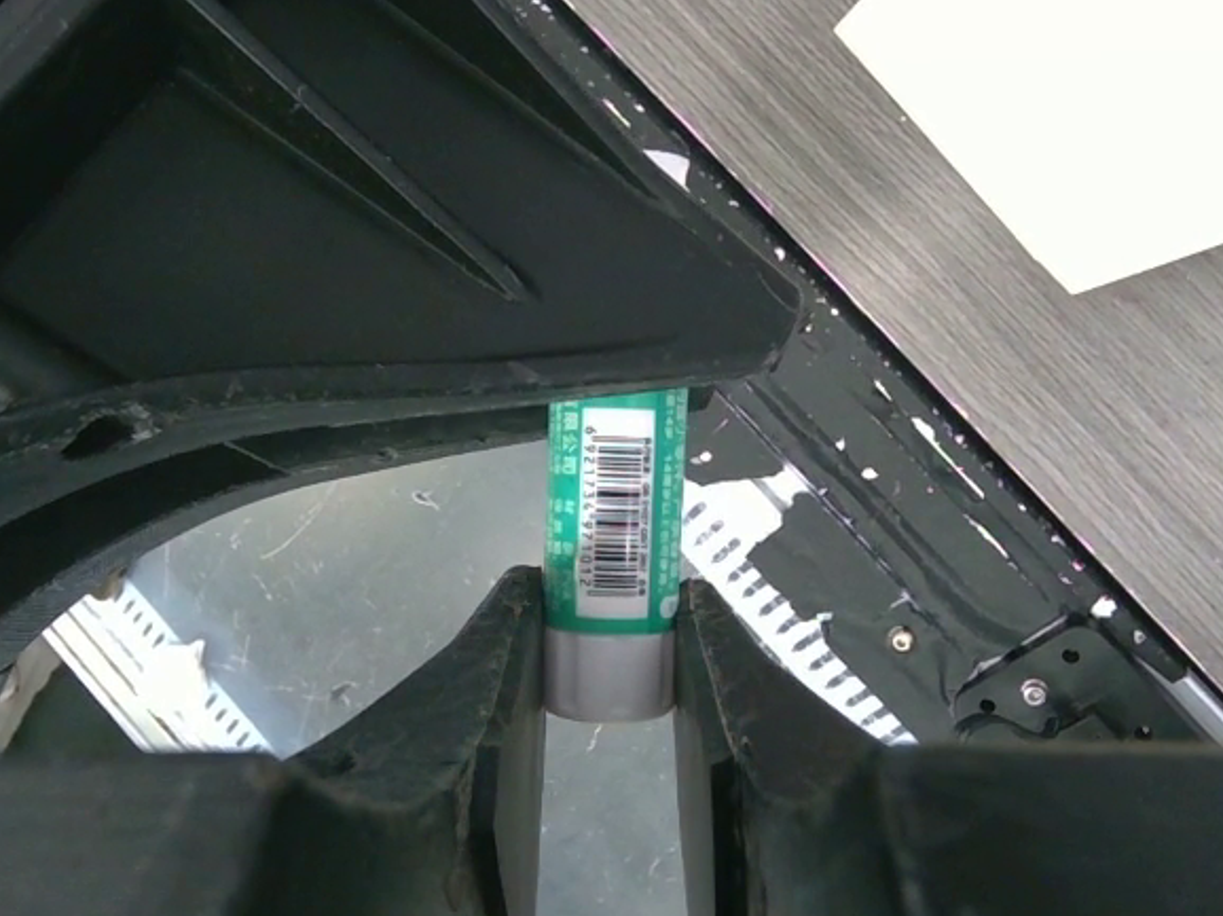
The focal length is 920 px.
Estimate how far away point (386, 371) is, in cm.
9.8
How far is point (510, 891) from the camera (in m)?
0.09
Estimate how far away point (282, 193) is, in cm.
9.9
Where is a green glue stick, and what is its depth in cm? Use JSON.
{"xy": [614, 434], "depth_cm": 11.8}
